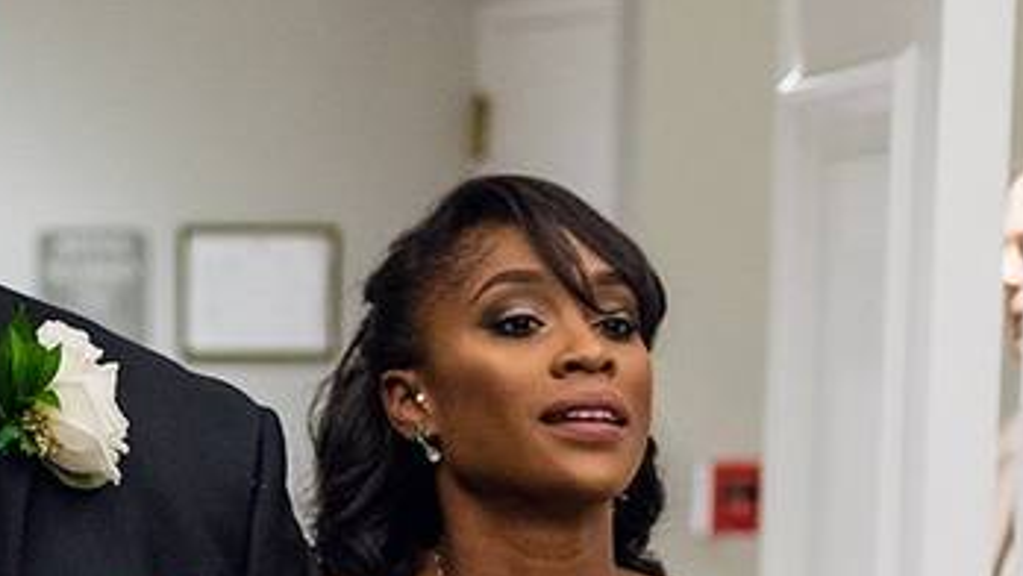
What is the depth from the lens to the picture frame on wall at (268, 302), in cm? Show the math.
Edges: (176, 294), (340, 294)
Physical span across the line of sight ≈ 29.4 cm
Span in the image = 340 - 176 = 164 px
Focal length ≈ 3140 px
Distance from the camera = focal length * physical span / span in the image = 3140 * 29.4 / 164 = 562.9 cm
